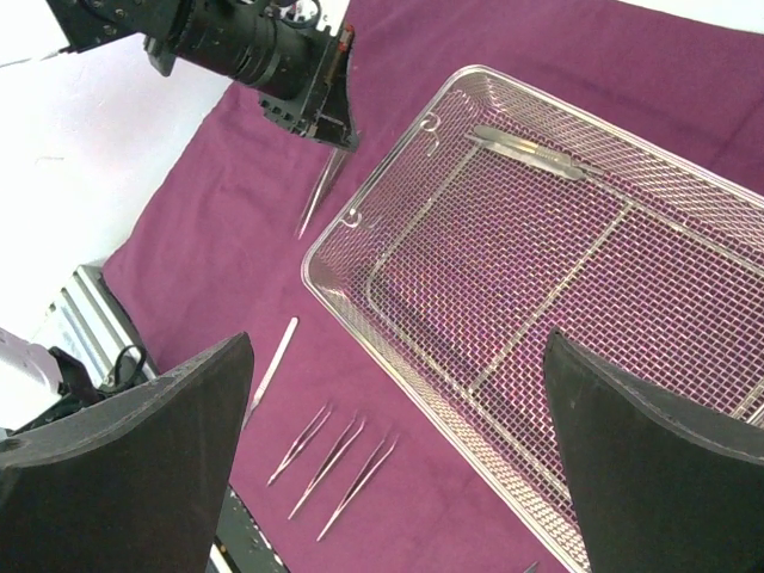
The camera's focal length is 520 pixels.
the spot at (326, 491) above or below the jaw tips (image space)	below
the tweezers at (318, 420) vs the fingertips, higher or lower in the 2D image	lower
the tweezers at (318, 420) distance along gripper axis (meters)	0.128
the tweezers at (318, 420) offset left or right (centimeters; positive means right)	-7.8
